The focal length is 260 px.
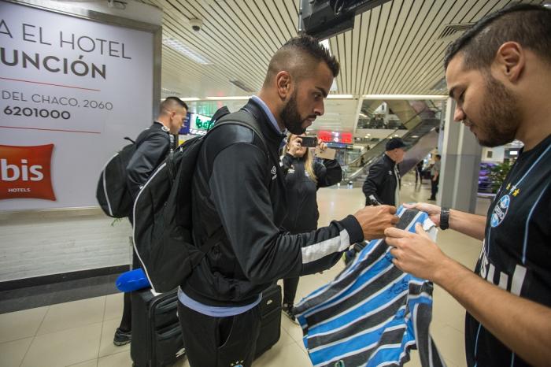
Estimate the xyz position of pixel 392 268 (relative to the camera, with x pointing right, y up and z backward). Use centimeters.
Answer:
(58, -42, -129)

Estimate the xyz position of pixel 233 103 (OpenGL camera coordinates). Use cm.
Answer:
(-171, 324, -1066)

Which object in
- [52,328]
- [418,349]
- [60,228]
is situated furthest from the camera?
[60,228]

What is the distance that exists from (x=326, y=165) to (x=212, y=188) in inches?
84.8

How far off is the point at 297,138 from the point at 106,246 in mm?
2839

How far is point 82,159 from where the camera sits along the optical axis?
124 inches

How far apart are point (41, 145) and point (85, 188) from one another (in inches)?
24.8

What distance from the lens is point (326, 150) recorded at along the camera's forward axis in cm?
281

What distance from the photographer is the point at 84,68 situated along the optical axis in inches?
120

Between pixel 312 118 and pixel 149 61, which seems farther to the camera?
pixel 149 61

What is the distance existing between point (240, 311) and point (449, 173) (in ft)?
28.7

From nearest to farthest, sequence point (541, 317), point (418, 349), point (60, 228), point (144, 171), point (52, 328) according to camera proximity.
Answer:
point (541, 317)
point (418, 349)
point (144, 171)
point (52, 328)
point (60, 228)

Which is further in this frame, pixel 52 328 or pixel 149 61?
pixel 149 61

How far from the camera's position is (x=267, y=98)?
106 centimetres

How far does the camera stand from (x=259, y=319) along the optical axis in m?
1.14

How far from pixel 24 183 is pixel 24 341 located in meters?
1.61

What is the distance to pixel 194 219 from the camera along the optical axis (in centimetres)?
100

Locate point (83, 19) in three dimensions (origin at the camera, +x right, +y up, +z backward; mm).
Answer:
(-2186, 1864, -2982)

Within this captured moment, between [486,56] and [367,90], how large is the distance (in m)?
8.33

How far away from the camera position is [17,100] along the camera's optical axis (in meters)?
2.78

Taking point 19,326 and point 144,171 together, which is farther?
point 19,326

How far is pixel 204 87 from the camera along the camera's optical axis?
8555mm

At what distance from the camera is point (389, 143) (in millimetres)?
3396
